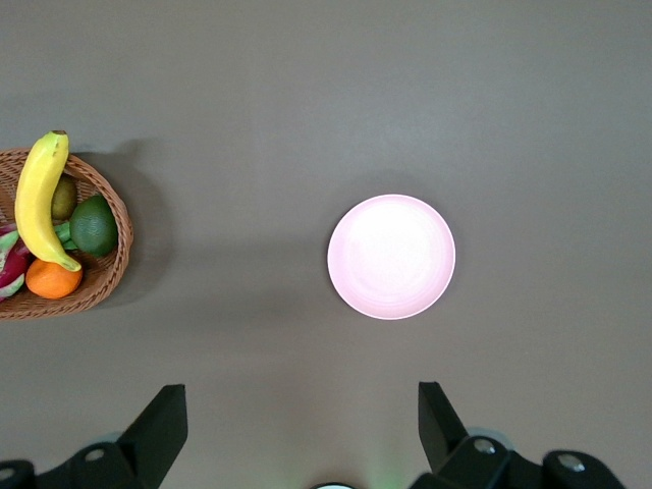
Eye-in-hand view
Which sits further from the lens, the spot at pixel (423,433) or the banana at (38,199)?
The banana at (38,199)
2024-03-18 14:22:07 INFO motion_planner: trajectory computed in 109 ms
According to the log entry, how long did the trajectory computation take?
109 ms
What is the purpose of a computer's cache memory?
Cache memory stores frequently used data close to the processor so that it can be accessed more quickly.
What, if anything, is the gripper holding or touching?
Nothing; it is empty.
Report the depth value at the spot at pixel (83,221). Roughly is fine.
555 mm
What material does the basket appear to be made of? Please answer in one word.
Wicker
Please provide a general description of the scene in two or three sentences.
A plain grey surface is viewed from above, with a round pale pink plate resting on it. At the left edge is a basket of produce that includes a banana, an orange fruit and a dark green fruit resembling an avocado. Two black gripper fingers extend into view from the bottom of the image.
